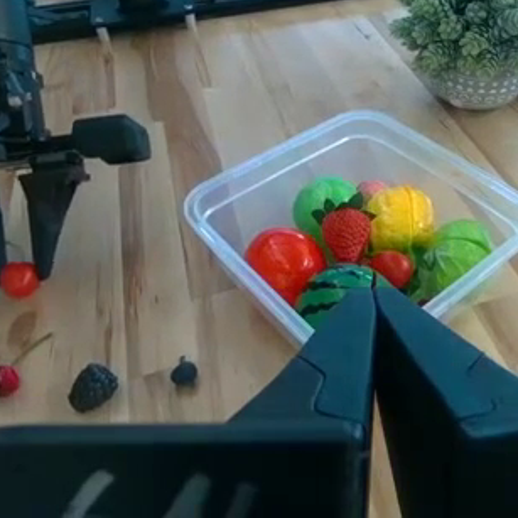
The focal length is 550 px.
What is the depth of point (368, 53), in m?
0.629
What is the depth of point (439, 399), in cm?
6.4
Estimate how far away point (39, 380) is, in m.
0.332
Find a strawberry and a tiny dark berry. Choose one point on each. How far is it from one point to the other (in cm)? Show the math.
Strawberry: at (343, 221), depth ≈ 36.0 cm
Tiny dark berry: at (186, 373), depth ≈ 32.6 cm
Gap across the image ≈ 13.0 cm
Depth gap = 36.0 - 32.6 = 3.4 cm
Total distance = sqrt(gap across the image^2 + depth gap^2) = sqrt(13.0^2 + 3.4^2) = 13.4 cm
